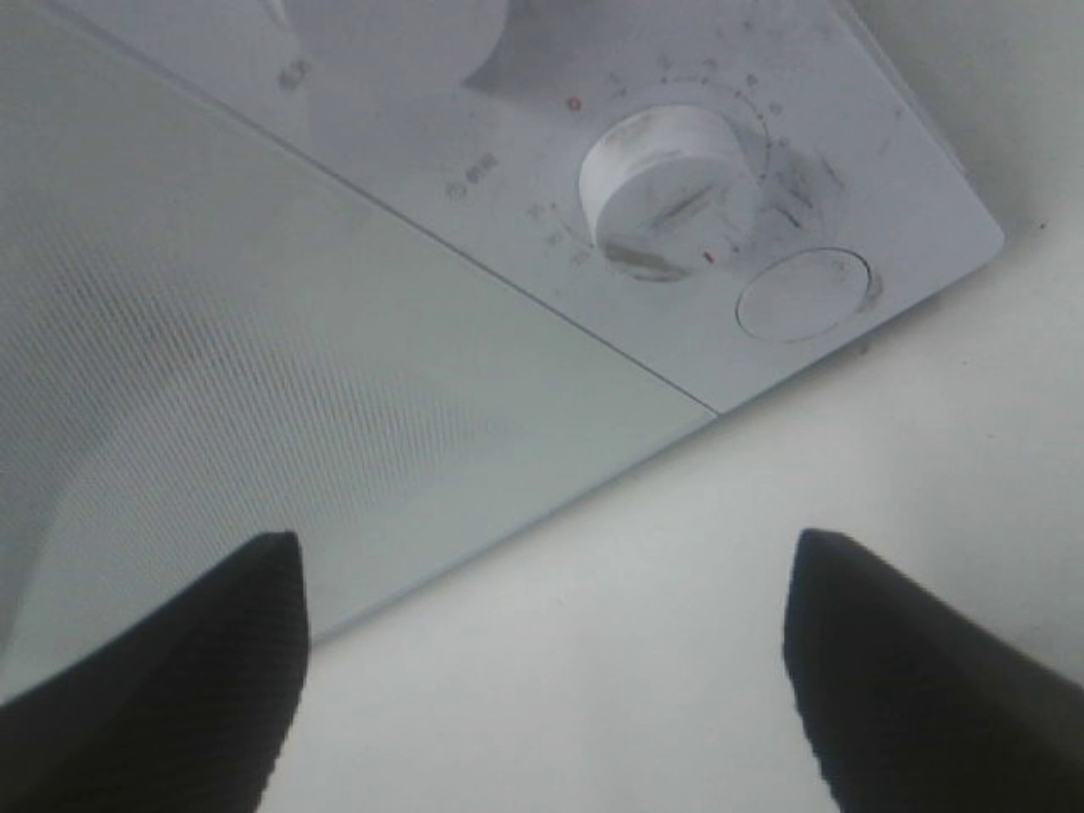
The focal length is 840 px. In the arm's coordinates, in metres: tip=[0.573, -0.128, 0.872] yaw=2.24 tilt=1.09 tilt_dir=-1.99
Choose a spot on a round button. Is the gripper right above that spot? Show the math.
Round button: pixel (810, 292)
Going straight down, the gripper lands at: (909, 716)
Offset right in the image: about 0.013 m (measured parallel to the ground, though from here the point appears left of the landing spot)
Offset up in the image: about 0.100 m
Image right, in the arm's axes = (cos(yaw), sin(yaw)) = (cos(2.24), sin(2.24)) = (-0.620, 0.784)
Image up, in the arm's axes = (-sin(yaw), cos(yaw)) = (-0.784, -0.620)
Move = offset right * image right + offset up * image up = 0.013 * (-0.620, 0.784) + 0.100 * (-0.784, -0.620) = (-0.086, -0.052) m
New position = tip + move = (0.573, -0.128) + (-0.086, -0.052) = (0.487, -0.180) m
Length of the move = sqrt((-0.086)^2 + (-0.052)^2) = 0.100 m
Lined up (within 0.02 m)? 0.100 >= 0.02, so no
